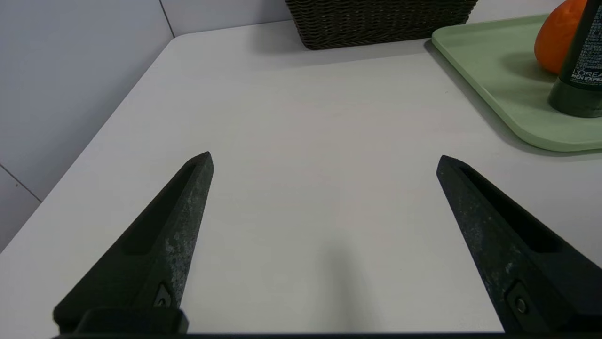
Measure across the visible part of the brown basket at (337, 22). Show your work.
Physical size ≈ 22.5 cm
Edges: (296, 24), (455, 24)
Size in pixels = 455 - 296 = 159 px
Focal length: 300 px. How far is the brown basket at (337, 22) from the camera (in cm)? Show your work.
Distance = focal length × physical size / size in pixels = 300 × 22.5 / 159 = 42.5 cm
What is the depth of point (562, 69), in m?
0.26
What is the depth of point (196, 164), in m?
0.11
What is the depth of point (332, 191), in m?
0.24
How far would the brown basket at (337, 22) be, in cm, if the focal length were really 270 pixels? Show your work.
Distance = focal length × physical size / size in pixels = 270 × 22.5 / 159 = 38.2 cm
